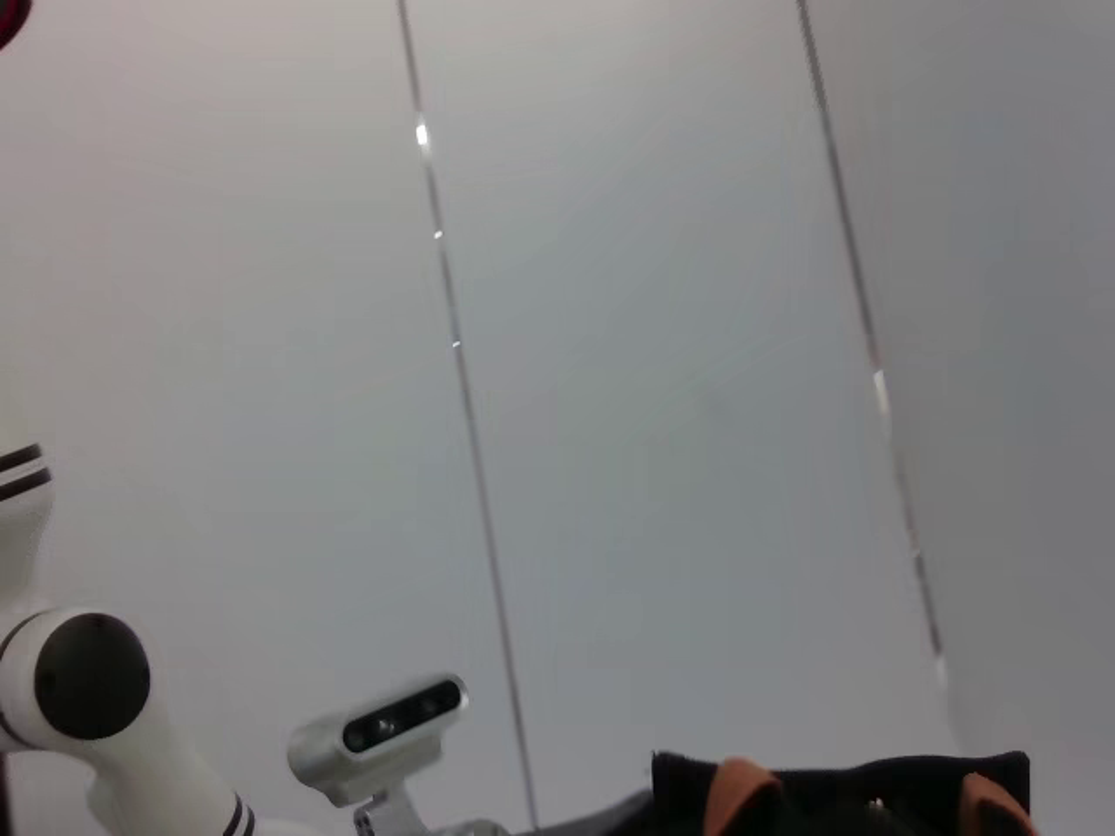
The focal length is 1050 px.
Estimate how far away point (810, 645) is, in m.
0.971
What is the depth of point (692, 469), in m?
0.965
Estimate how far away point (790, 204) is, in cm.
101.6
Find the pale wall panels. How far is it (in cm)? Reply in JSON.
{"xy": [662, 349], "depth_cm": 97.2}
